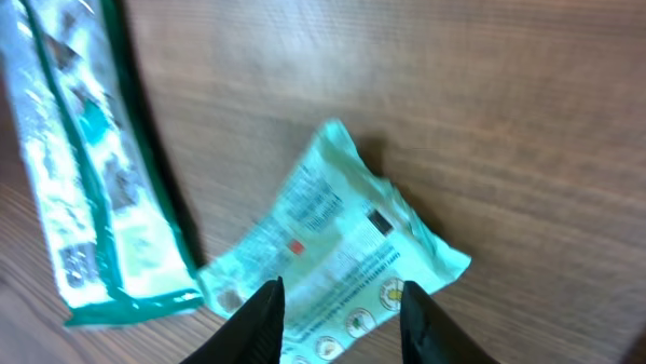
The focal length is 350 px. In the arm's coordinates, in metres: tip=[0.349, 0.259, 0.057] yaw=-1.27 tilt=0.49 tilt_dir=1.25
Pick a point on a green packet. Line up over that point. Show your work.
Green packet: pixel (341, 239)
Going straight down, the gripper lands at: (389, 241)
Error right in the picture ≈ -0.019 m
Error up in the picture ≈ -0.001 m
Picture right, in the arm's axes = (cos(yaw), sin(yaw)) = (cos(-1.27), sin(-1.27)) = (0.296, -0.955)
Picture up, in the arm's axes = (-sin(yaw), cos(yaw)) = (0.955, 0.296)
Move = error right · picture right + error up · picture up = -0.019 · (0.296, -0.955) + (-0.001) · (0.955, 0.296) = (-0.007, 0.018) m
Target = tip + move = (0.349, 0.259) + (-0.007, 0.018) = (0.342, 0.277) m
Length of the move = √((-0.007)² + 0.018²) = 0.019 m
Lined up already (within 0.02 m)? 0.019 < 0.02, so yes
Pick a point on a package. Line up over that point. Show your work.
Package: pixel (123, 267)
Going straight down, the gripper lands at: (389, 241)
Error right in the picture ≈ -0.189 m
Error up in the picture ≈ -0.053 m
Picture right, in the arm's axes = (cos(yaw), sin(yaw)) = (cos(-1.27), sin(-1.27)) = (0.296, -0.955)
Picture up, in the arm's axes = (-sin(yaw), cos(yaw)) = (0.955, 0.296)
Move = error right · picture right + error up · picture up = -0.189 · (0.296, -0.955) + (-0.053) · (0.955, 0.296) = (-0.107, 0.165) m
Target = tip + move = (0.349, 0.259) + (-0.107, 0.165) = (0.242, 0.424) m
Length of the move = √((-0.107)² + 0.165²) = 0.197 m
Lined up already (within 0.02 m)? 0.197 ≥ 0.02, so no
